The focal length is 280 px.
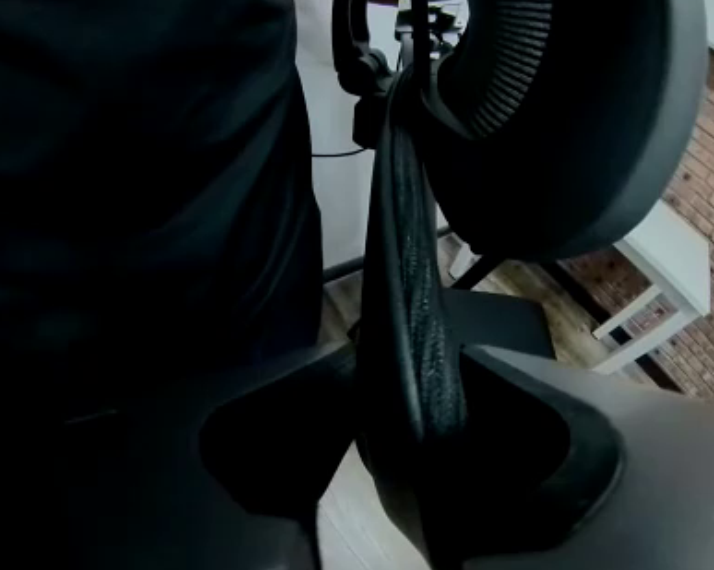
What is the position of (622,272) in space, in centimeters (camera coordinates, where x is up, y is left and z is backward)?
(-1.2, -136.3, -106.5)

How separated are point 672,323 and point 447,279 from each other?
3.230ft

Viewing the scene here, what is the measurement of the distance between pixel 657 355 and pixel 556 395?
6.025 ft

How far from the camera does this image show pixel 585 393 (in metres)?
0.064

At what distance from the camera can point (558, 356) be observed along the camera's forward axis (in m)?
1.190

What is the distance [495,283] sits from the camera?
140.5 centimetres

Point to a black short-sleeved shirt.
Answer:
[109,26]

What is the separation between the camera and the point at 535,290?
138.6cm

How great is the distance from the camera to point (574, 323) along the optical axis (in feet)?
4.186

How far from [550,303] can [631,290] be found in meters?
0.457

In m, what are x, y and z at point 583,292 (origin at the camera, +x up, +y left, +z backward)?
(-0.109, -1.283, -1.300)

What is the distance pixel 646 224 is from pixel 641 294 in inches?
22.74

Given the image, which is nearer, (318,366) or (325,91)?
(318,366)

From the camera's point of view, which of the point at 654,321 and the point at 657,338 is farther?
the point at 654,321

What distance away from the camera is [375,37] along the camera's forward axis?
19.99 inches

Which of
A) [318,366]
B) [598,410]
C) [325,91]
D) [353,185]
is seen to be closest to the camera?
[598,410]

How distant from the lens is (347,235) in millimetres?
1083

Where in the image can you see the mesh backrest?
(404,283)

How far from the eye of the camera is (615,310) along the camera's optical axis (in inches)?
45.87
